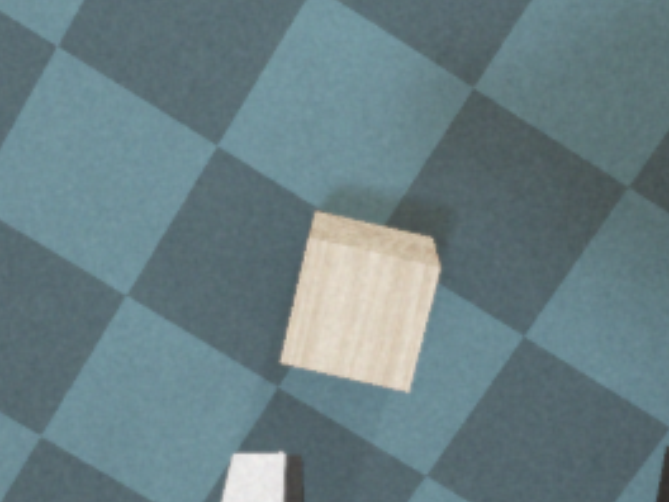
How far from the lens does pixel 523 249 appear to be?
27.7 cm

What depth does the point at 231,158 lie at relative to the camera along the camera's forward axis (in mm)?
274

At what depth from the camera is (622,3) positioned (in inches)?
10.31

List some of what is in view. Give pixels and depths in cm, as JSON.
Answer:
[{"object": "cube", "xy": [361, 302], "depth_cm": 24.9}]

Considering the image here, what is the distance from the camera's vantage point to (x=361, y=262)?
9.73 inches

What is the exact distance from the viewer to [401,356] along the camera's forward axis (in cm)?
25.2

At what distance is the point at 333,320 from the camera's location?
0.251 metres
